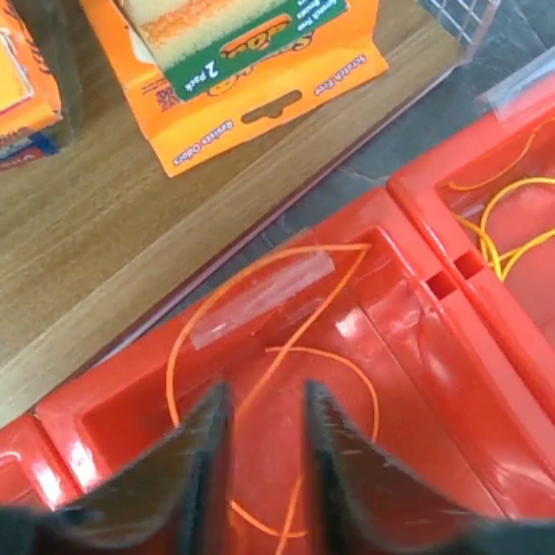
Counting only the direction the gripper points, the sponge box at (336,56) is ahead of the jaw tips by 16.3 cm.
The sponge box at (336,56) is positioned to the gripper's right.
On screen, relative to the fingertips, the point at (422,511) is lower.
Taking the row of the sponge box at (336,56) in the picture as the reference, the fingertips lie below it.
